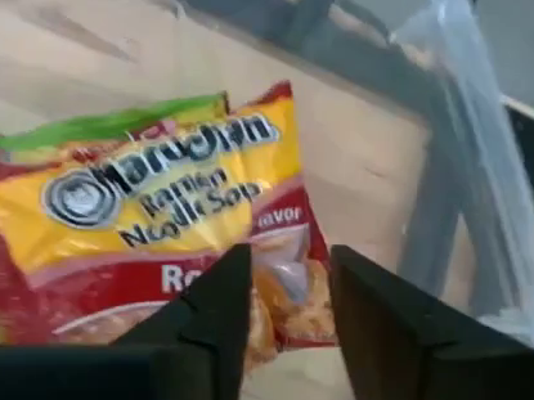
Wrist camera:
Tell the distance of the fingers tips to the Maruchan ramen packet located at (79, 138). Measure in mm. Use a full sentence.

From the fingertips, the distance to the Maruchan ramen packet located at (79, 138) comes to 120 mm.

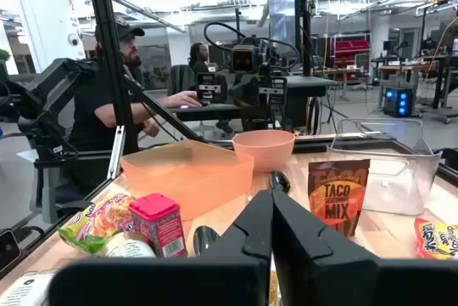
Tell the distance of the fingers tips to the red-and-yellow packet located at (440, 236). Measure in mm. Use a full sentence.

From the fingertips, the distance to the red-and-yellow packet located at (440, 236) comes to 316 mm.

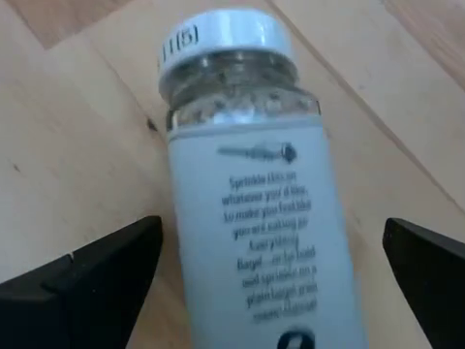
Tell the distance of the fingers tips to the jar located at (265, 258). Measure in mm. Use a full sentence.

From the fingertips, the distance to the jar located at (265, 258) comes to 37 mm.

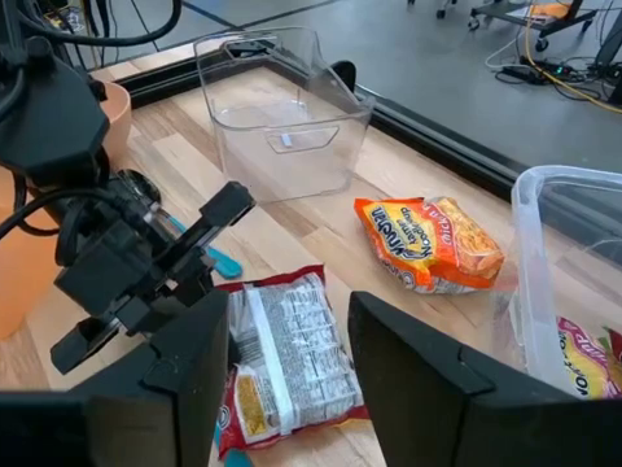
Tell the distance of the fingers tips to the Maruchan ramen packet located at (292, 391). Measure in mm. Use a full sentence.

From the fingertips, the distance to the Maruchan ramen packet located at (292, 391) comes to 201 mm.

